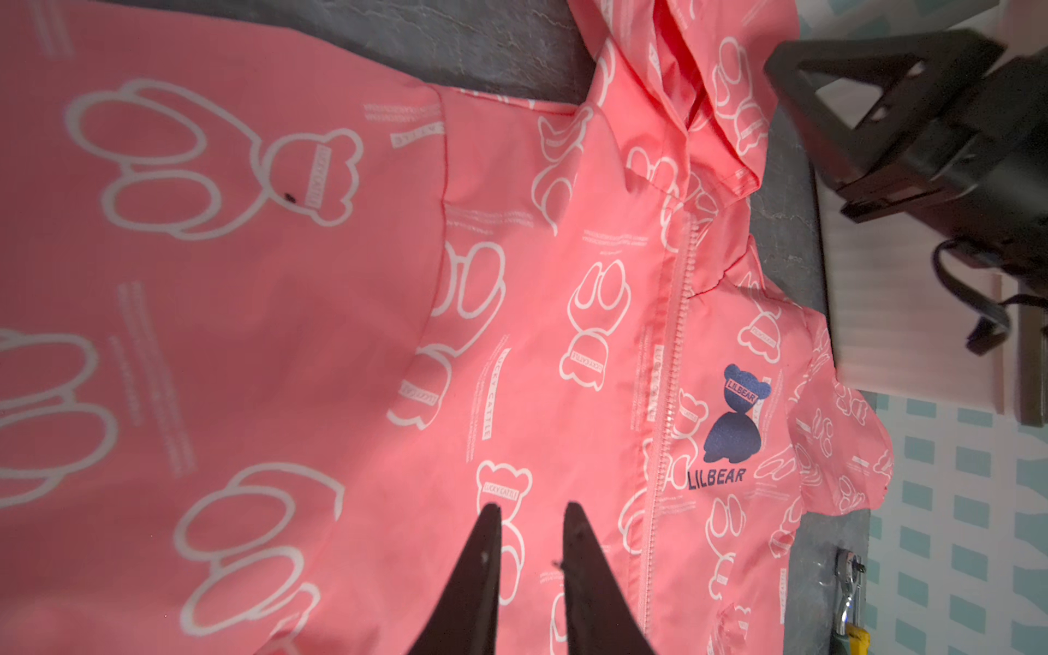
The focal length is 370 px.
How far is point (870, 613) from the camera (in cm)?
55.7
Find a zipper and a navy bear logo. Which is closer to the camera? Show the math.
Zipper: at (685, 262), depth ≈ 21.0 cm
Navy bear logo: at (733, 440), depth ≈ 25.9 cm
Comparison: 21.0 < 25.9
Answer: zipper
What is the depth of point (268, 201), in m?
0.111
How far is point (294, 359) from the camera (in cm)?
11.5
